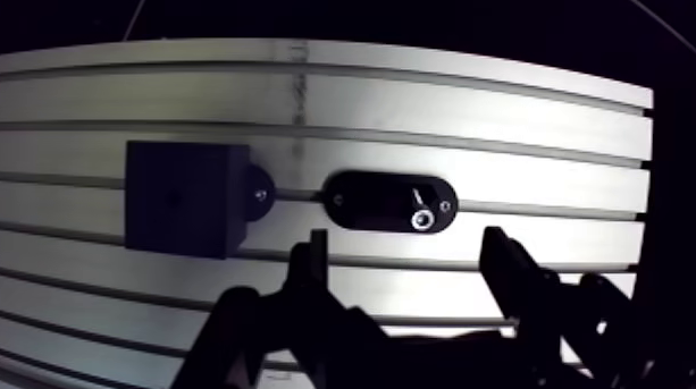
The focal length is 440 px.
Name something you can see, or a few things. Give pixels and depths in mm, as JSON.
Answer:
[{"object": "dark blue block", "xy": [181, 196], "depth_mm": 268}, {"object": "small shiny bolt", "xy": [421, 219], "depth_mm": 300}, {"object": "black oval holder", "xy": [391, 202], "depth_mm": 327}]

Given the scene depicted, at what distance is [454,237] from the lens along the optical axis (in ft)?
1.136

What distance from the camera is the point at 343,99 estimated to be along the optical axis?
1.093ft

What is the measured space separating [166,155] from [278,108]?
0.333 feet

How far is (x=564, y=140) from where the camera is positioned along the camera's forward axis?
34.0 centimetres

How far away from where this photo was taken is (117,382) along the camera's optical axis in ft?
1.176

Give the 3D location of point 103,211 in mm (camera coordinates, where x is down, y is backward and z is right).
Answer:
(15, -338, -212)

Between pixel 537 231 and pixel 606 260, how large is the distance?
8.5 cm

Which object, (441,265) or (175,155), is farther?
(441,265)

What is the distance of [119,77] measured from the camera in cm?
32.6

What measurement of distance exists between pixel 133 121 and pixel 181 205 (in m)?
0.120

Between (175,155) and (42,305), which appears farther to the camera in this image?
(42,305)

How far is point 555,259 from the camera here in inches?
13.77

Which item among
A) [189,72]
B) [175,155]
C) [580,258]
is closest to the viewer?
[175,155]

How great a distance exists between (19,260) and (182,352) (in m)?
0.194

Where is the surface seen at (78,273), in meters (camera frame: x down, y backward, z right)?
(0.074, -0.342, -0.248)

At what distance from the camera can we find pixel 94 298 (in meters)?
0.345

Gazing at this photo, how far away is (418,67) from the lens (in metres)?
0.332
